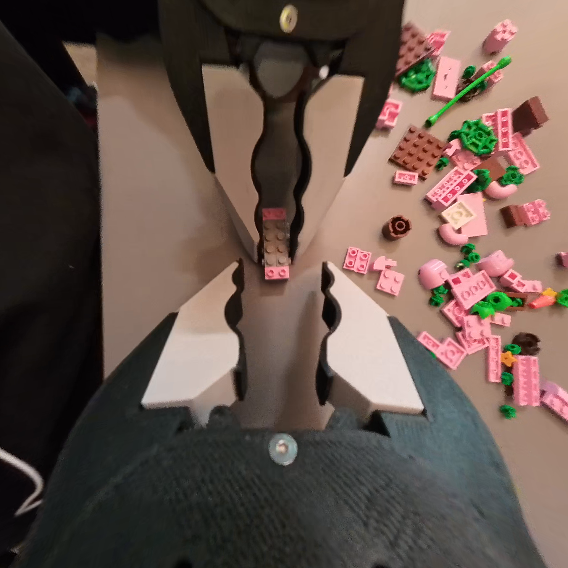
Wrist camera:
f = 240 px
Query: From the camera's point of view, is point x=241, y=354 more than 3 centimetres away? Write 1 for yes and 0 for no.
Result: 1
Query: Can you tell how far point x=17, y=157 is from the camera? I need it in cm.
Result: 13.9 centimetres
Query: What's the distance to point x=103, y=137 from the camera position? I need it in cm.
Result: 17.6 centimetres
